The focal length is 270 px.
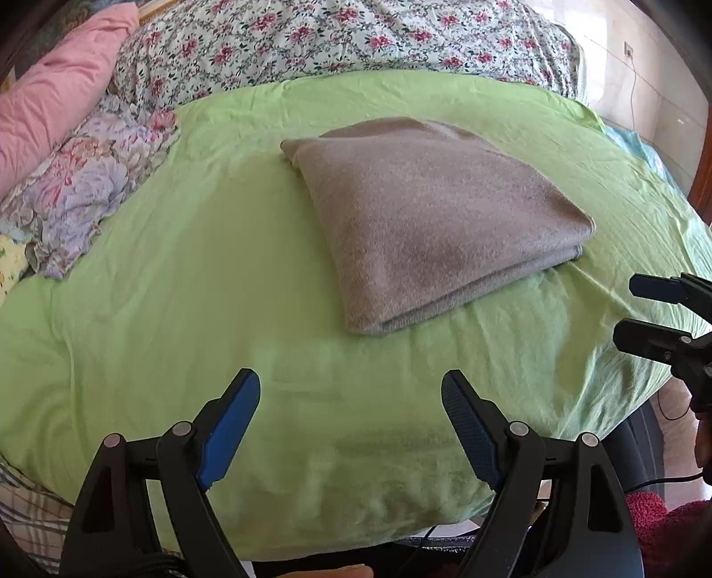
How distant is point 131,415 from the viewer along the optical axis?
149 millimetres

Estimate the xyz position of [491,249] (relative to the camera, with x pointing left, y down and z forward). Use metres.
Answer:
(-0.095, -0.033, 0.167)

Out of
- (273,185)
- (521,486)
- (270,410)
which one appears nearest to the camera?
(521,486)

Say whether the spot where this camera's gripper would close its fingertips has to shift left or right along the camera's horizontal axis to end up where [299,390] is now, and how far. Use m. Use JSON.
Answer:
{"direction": "left", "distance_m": 0.032}

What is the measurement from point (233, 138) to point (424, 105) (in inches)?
15.86

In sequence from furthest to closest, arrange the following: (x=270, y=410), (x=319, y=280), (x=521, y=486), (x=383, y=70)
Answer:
1. (x=383, y=70)
2. (x=319, y=280)
3. (x=270, y=410)
4. (x=521, y=486)

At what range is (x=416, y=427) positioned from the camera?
140 mm

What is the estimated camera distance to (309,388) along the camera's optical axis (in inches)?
6.34

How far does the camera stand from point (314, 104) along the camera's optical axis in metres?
0.459

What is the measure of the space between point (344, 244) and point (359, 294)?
1.76 inches

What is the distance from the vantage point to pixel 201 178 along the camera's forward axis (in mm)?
356

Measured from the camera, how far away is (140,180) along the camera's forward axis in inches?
16.14

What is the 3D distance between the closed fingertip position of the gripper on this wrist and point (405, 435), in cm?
5.3

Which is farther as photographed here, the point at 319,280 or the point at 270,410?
the point at 319,280

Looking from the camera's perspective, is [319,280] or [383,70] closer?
[319,280]

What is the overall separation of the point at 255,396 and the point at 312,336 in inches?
3.27

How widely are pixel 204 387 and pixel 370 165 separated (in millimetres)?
229

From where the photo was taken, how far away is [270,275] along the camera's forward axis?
22.3cm

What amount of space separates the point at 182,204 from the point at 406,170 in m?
0.302

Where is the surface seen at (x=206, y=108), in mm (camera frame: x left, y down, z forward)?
(320, -416, 436)

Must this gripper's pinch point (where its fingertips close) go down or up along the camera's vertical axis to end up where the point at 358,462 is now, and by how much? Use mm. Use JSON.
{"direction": "down", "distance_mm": 56}

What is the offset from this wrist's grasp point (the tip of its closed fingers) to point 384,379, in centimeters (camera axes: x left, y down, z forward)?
(-2.0, 1.6, 3.1)

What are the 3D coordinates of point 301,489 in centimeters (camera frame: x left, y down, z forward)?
(2.8, 10.7, 12.3)

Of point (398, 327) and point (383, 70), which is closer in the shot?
point (398, 327)

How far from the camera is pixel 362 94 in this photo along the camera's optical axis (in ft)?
1.518

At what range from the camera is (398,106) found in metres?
0.465

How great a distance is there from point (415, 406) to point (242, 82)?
68.9cm
